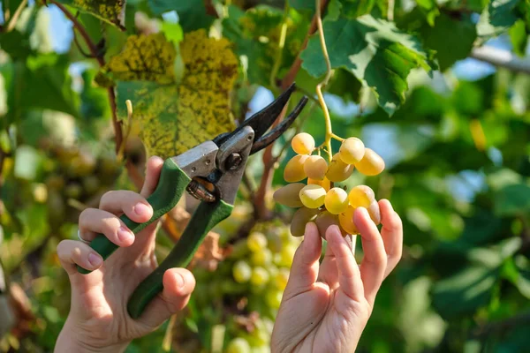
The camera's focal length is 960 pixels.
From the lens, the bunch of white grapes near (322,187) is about 672 millimetres away.
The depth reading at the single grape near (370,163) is 657 millimetres.
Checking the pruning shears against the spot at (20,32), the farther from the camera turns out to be the spot at (20,32).
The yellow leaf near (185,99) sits 787 millimetres from the camera.
